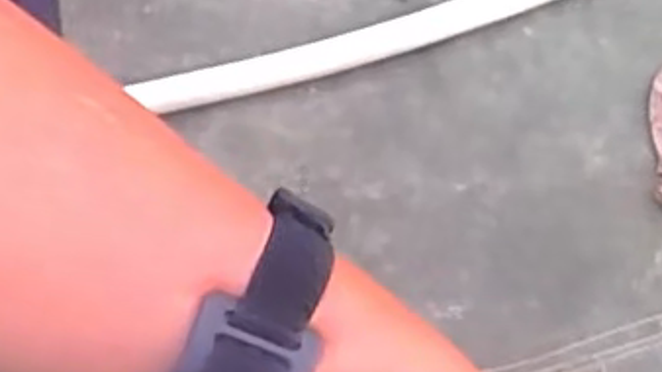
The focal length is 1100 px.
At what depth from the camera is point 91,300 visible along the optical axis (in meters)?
0.296

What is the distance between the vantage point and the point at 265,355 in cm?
30.3

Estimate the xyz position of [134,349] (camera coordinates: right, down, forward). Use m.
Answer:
(-0.054, 0.045, 0.303)

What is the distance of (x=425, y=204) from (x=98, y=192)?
391mm

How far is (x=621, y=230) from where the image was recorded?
25.47 inches

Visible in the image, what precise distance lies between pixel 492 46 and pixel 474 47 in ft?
0.037

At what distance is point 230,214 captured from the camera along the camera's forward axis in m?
0.313

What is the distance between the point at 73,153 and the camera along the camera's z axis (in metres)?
0.293

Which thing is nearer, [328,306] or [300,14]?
[328,306]

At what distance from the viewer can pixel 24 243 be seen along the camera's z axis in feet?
0.948

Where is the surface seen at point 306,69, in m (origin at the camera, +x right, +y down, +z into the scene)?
(-0.015, -0.072, 0.698)

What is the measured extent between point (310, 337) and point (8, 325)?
81mm

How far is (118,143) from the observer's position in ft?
0.987

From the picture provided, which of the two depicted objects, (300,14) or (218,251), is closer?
(218,251)

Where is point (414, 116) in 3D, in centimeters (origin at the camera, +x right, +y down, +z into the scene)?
(5.2, -4.3, 68.8)

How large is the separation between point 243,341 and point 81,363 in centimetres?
4.6

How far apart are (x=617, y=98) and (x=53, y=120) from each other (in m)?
0.464

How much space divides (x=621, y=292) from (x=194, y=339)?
1.274 ft

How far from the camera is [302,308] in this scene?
0.309 metres

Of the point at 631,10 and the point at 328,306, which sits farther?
the point at 631,10

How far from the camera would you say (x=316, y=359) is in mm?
306
